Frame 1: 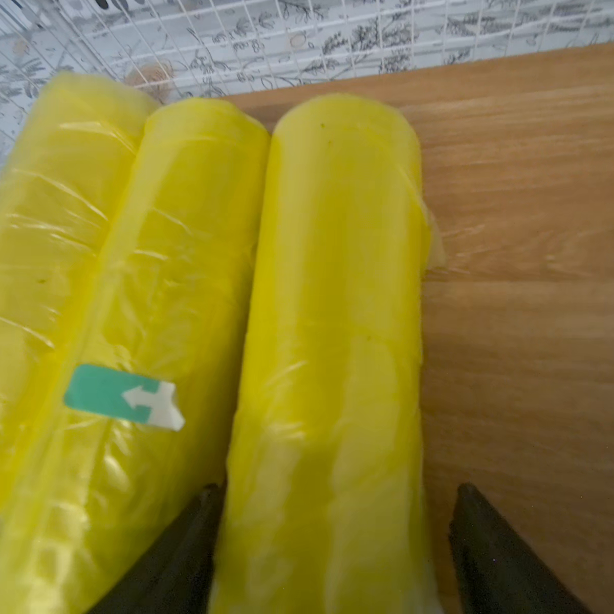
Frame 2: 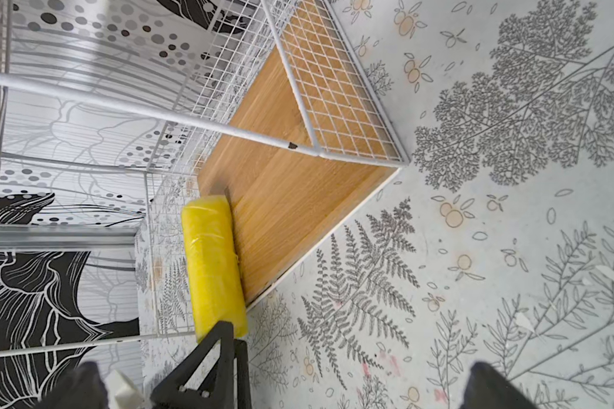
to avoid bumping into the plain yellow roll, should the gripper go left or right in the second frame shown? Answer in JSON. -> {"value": "right"}
